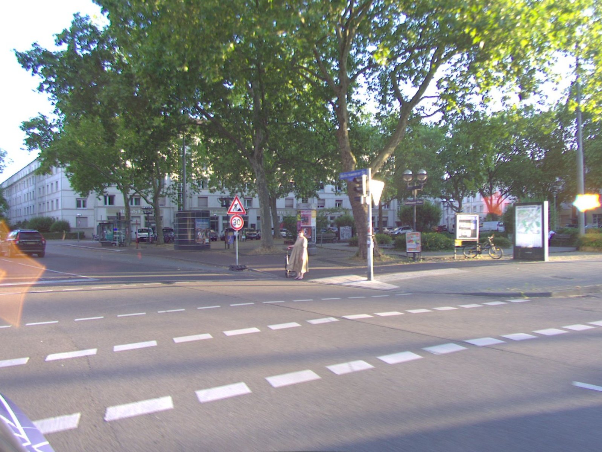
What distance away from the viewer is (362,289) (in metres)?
10.4

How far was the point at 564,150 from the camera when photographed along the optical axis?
48698 mm

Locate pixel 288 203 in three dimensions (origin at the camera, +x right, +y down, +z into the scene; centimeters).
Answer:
(-219, -405, 6822)

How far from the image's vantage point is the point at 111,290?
10255 mm

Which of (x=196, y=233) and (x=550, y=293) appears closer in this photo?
(x=550, y=293)

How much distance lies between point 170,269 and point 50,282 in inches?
212

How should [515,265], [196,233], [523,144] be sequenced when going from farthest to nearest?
[523,144] > [196,233] > [515,265]

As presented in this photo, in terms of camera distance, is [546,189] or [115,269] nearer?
[115,269]

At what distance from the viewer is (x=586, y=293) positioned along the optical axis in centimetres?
915

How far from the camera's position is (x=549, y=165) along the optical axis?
5664 centimetres

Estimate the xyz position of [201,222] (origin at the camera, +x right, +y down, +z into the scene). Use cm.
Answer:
(-680, -26, 2587)

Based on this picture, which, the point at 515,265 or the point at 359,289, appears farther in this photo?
the point at 515,265

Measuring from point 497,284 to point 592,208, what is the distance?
71804 millimetres

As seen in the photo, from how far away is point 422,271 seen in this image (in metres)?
13.1

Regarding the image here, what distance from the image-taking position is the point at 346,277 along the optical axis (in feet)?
40.8

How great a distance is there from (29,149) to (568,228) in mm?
39559

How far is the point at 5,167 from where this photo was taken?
70915mm

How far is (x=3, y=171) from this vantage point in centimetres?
7058

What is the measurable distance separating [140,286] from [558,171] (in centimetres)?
5582

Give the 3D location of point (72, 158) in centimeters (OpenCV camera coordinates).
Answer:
(-1854, -533, 3079)

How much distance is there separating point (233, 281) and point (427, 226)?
28004mm

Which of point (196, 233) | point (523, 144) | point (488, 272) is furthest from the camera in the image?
point (523, 144)

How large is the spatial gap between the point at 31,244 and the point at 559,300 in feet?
90.1
